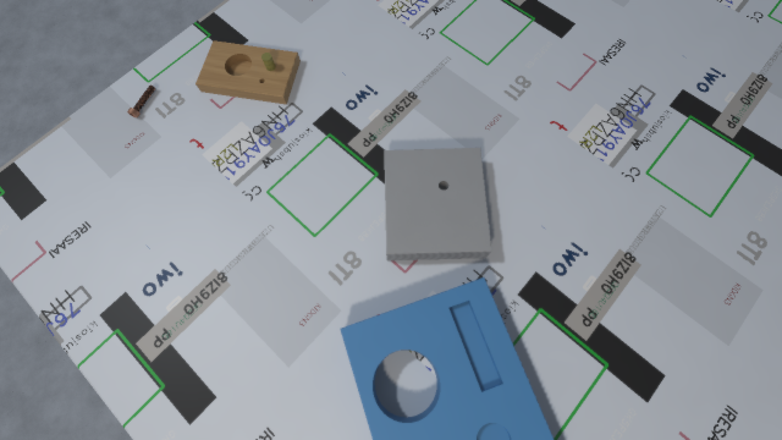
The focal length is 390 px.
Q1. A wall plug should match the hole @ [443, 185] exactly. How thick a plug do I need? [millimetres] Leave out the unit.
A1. 7

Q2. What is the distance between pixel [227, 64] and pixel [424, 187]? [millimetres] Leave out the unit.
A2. 191

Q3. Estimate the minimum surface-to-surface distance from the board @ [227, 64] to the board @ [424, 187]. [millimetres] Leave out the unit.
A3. 93

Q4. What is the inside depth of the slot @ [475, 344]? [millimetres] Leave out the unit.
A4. 5

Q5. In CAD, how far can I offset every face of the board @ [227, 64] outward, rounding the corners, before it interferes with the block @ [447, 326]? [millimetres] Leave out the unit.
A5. 178

